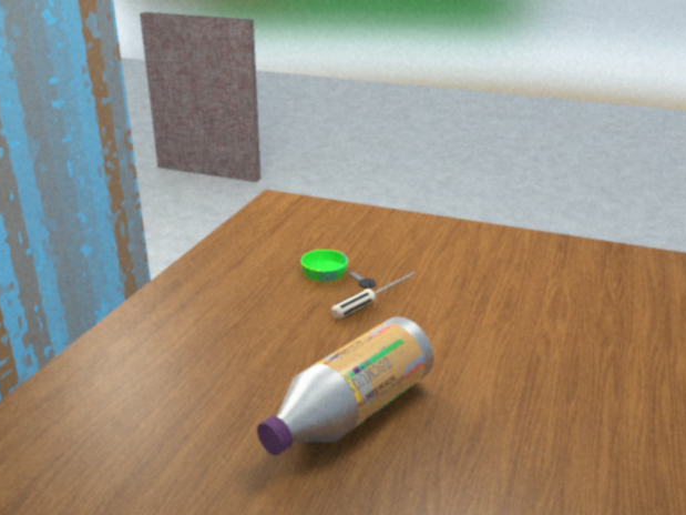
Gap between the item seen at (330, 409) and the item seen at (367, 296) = 8.7 centimeters
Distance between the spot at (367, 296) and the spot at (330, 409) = 25.2 centimeters
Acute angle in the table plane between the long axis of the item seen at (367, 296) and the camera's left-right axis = 45 deg
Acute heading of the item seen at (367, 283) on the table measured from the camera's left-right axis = 64 deg
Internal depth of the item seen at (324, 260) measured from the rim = 1.4 centimeters
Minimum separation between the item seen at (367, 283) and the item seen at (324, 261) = 0.6 centimeters
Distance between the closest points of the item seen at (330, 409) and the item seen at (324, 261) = 17.8 centimeters
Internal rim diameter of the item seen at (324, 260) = 5.8 centimeters
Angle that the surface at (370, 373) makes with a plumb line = 47 deg
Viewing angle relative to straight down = 63 deg
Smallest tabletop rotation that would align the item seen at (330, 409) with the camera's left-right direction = 47 deg
